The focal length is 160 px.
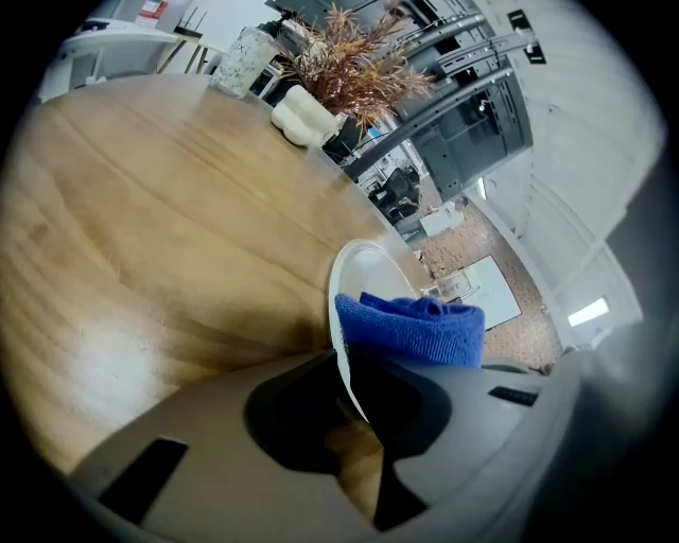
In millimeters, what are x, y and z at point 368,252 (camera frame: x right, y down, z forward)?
(38, -24, 215)

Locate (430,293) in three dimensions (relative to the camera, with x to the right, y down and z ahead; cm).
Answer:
(26.2, 6.7, 43.4)

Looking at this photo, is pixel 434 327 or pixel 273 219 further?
pixel 273 219

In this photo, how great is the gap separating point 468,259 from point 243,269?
183.79 inches

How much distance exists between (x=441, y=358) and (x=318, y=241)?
0.456ft

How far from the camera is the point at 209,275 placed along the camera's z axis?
0.07 metres

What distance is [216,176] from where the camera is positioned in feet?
0.31

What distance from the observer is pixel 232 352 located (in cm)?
6.3

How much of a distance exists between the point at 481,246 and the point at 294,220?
475.3cm

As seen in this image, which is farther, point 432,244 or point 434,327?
point 432,244

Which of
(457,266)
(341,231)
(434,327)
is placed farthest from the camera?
(457,266)

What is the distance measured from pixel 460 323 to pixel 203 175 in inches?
7.30

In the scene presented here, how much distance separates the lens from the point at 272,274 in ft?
0.34

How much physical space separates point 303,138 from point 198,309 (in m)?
0.30

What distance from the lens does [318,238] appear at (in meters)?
0.16

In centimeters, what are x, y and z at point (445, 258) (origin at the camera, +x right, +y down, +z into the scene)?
(270.4, -32.1, 373.9)

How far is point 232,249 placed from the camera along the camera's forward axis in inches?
3.42

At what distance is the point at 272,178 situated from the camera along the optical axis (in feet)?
0.48

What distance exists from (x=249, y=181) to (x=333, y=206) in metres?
0.13

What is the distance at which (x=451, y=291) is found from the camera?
398mm

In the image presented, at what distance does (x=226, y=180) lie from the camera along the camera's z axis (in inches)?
3.98

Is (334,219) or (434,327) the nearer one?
(434,327)

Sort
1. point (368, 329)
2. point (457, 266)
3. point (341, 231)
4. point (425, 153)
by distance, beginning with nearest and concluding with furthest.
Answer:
point (368, 329) → point (341, 231) → point (425, 153) → point (457, 266)
